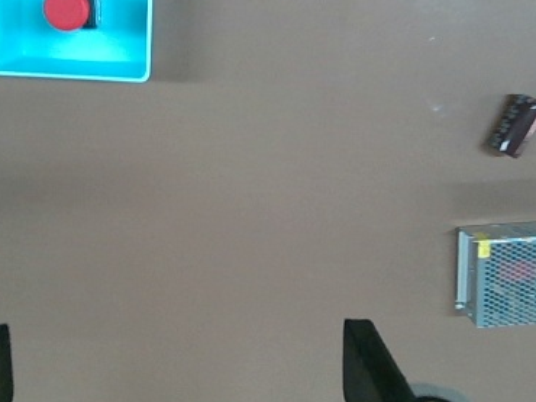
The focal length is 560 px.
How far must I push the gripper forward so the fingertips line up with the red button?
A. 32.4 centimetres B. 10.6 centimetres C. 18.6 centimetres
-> A
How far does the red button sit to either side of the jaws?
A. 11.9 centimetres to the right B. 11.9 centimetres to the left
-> B
